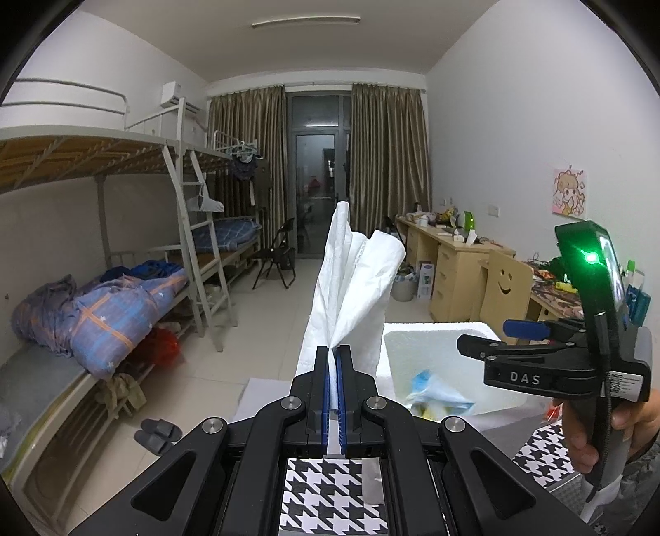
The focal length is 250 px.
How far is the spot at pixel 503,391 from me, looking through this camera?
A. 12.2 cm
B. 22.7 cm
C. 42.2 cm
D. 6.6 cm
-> B
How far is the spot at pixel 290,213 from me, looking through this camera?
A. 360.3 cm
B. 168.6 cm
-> A
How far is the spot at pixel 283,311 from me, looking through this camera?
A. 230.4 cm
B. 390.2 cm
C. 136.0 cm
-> A
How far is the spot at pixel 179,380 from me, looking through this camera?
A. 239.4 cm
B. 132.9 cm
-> B
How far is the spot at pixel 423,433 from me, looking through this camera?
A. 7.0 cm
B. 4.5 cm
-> A
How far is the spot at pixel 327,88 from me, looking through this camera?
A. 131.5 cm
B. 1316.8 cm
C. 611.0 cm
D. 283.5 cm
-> D
